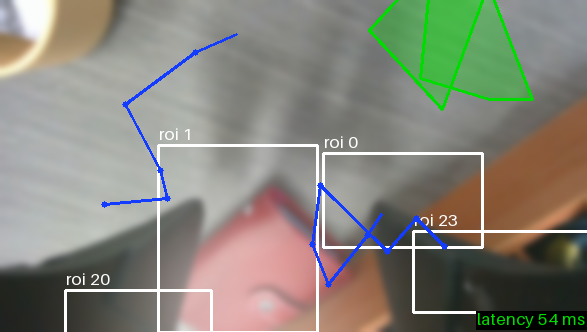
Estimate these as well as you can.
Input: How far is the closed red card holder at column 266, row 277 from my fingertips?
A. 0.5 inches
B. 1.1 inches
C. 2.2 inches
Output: C. 2.2 inches
